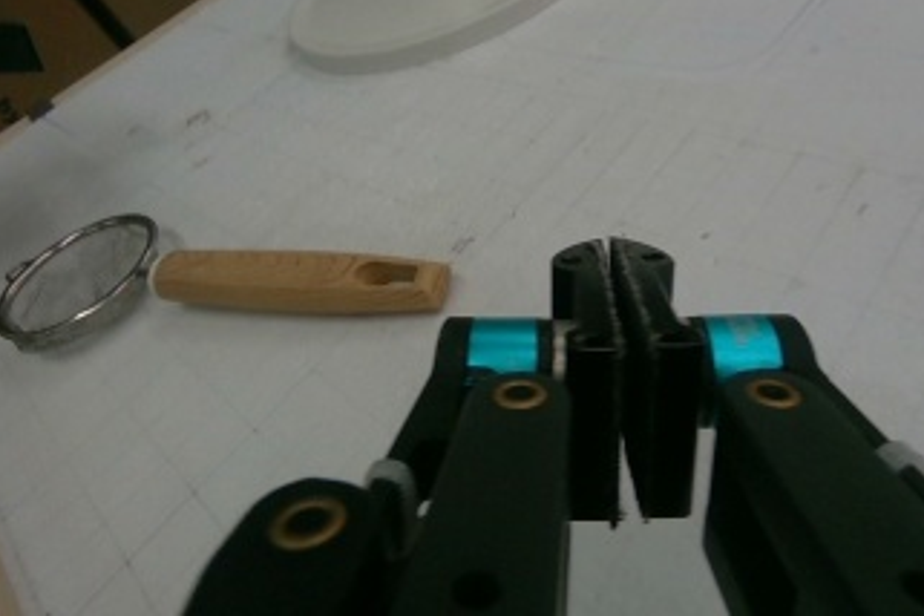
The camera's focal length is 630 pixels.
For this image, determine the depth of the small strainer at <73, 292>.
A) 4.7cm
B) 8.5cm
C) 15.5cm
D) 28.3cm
D)
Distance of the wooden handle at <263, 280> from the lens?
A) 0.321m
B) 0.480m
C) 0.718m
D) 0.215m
D)
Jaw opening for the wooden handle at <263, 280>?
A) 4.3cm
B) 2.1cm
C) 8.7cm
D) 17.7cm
B)
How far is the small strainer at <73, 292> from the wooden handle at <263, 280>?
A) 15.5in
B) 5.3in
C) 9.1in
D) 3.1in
B)
